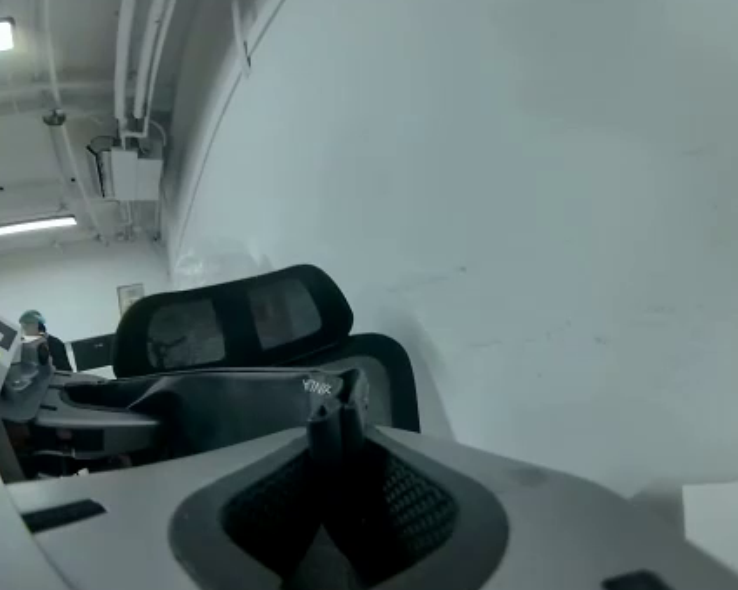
> Report the depth value at the surface at (221, 305). In millimetres, please. No need to be exact. Number only.
420
> distance from the surface at (176, 246) to the surface at (296, 105)? In millimetres, please. No need to be exact. Number only.
3024
> Camera-to-surface at (176, 246) range? In millimetres, please. No need to be exact. Number only.
2746
